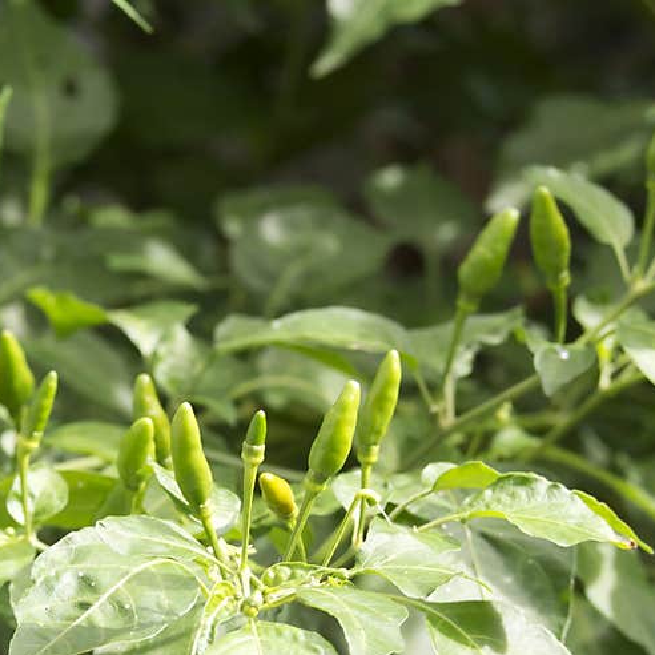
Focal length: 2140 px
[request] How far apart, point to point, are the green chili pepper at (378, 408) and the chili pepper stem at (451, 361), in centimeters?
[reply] Close to 7.3 cm.
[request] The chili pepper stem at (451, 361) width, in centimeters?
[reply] I'd put it at 0.2 cm.
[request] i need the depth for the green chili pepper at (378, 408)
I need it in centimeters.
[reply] Estimated at 41.2 cm.
